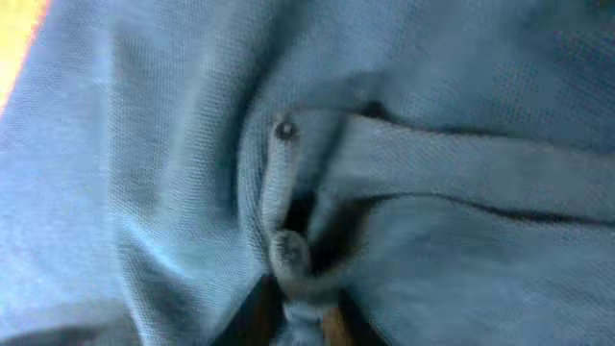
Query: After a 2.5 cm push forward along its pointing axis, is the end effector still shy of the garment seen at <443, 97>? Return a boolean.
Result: True
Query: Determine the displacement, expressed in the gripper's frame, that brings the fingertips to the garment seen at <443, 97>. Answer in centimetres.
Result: Right: 4.7 cm, then up: 5.0 cm, then forward: 3.5 cm.
